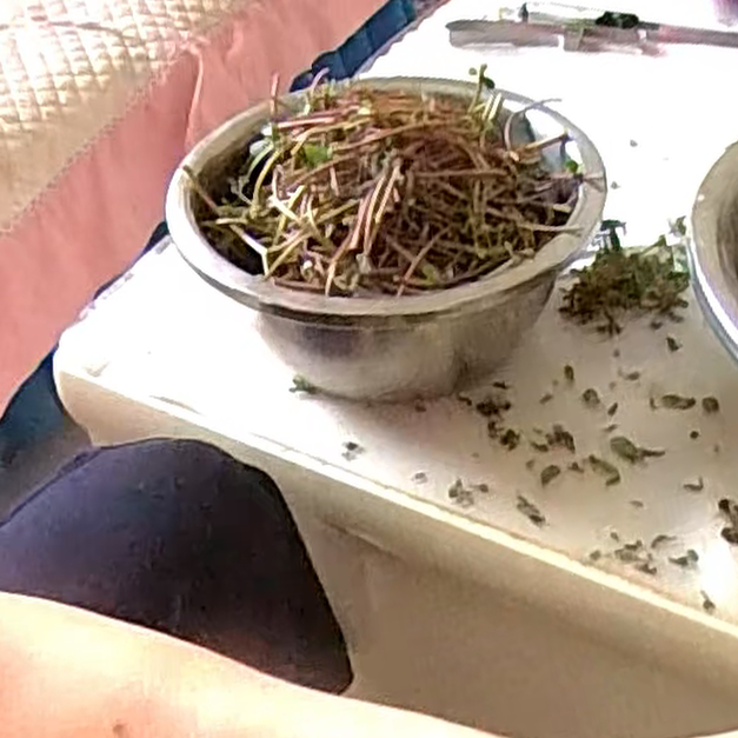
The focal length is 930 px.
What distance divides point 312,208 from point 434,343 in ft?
0.318

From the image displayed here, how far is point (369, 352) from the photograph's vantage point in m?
0.502

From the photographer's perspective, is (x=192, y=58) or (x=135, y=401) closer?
(x=135, y=401)

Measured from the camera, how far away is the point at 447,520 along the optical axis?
47.1 cm

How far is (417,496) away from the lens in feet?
1.584

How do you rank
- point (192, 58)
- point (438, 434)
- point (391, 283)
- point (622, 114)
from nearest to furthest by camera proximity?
point (391, 283), point (438, 434), point (622, 114), point (192, 58)

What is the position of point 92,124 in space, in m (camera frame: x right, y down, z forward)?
(-0.297, -0.263, 0.985)

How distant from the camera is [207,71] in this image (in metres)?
1.125

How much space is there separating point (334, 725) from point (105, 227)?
0.844 m

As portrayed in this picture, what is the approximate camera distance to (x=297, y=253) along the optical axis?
48.9cm

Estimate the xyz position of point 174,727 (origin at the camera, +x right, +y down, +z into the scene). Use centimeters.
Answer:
(-5.7, 10.5, 27.6)

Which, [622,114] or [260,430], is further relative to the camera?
[622,114]

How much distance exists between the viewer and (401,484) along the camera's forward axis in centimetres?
48.9

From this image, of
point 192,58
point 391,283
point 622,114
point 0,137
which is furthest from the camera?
point 192,58

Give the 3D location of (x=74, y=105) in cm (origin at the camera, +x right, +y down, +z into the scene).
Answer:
(-31.6, -28.4, 98.7)

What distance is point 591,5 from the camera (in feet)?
2.856

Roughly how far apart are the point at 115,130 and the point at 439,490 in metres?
0.681

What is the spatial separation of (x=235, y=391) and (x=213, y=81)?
2.283 ft

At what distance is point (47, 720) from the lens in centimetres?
28.1

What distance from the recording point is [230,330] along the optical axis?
58.1cm

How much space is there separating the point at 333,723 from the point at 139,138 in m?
0.860

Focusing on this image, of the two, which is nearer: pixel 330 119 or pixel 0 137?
pixel 330 119

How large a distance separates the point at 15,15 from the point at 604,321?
0.854m
